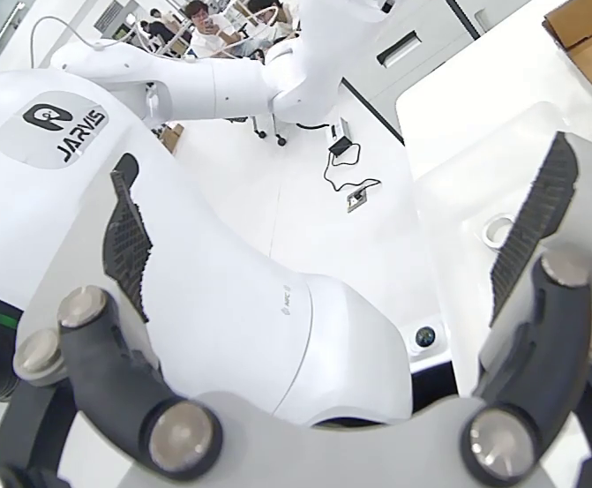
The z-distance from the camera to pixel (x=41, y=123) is 34.7cm.
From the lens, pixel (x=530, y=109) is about 56.1cm away.
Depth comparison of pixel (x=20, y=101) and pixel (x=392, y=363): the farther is pixel (x=392, y=363).
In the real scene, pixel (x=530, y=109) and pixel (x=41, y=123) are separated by 59.2cm, point to point.
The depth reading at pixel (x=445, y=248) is 57.7cm.
